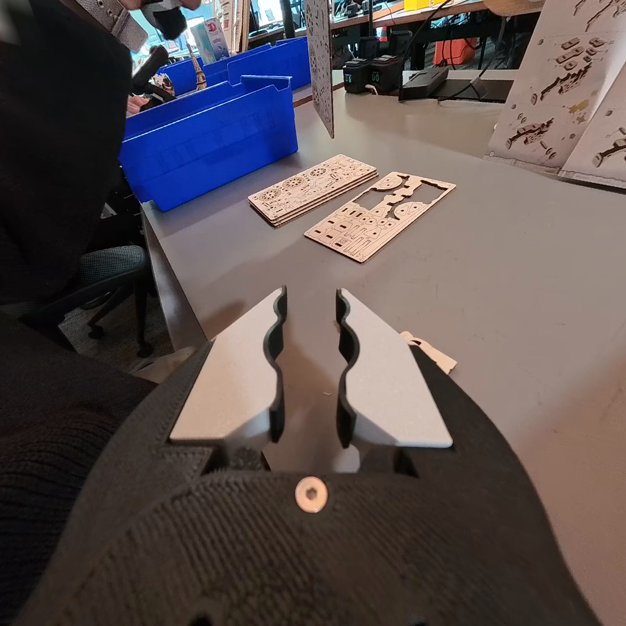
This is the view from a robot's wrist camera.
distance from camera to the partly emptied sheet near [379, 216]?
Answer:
approx. 11.6 in
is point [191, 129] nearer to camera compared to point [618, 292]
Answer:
no
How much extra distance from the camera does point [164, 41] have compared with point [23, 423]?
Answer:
approx. 101.4 in
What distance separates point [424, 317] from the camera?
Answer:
approx. 8.0 in
